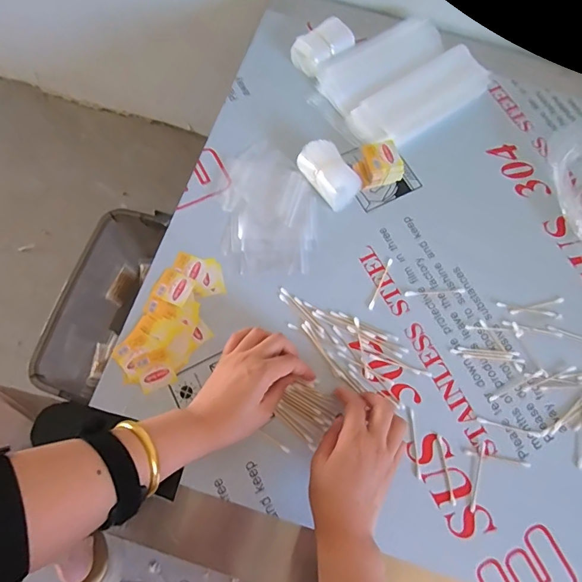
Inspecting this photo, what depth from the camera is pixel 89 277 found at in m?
0.890

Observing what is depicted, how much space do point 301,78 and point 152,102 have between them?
589 millimetres

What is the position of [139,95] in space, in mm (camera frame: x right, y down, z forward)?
(-372, -480, 1050)

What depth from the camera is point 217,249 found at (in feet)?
1.750

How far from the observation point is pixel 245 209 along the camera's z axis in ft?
1.768

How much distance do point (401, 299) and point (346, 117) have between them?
26.3 cm

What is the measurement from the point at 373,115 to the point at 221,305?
0.332 m

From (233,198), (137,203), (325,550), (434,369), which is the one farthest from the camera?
(137,203)

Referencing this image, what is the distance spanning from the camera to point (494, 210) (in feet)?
1.871

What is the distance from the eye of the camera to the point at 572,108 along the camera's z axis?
24.51 inches

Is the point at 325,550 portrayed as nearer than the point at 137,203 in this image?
Yes

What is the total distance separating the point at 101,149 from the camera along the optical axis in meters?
1.069

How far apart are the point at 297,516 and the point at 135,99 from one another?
101.7 centimetres

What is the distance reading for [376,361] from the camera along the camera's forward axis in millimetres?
497

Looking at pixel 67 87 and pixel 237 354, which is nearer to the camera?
pixel 237 354

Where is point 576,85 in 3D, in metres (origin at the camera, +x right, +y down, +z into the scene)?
(0.428, -0.308, 0.641)

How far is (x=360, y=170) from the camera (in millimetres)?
569

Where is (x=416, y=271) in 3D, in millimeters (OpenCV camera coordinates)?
(157, -25, 535)

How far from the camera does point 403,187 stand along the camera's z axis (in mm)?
570

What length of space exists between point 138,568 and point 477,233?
0.831 m

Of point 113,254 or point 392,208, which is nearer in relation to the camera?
point 392,208

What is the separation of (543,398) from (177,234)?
475mm

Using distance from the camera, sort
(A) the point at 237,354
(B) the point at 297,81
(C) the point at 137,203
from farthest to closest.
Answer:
(C) the point at 137,203 → (B) the point at 297,81 → (A) the point at 237,354
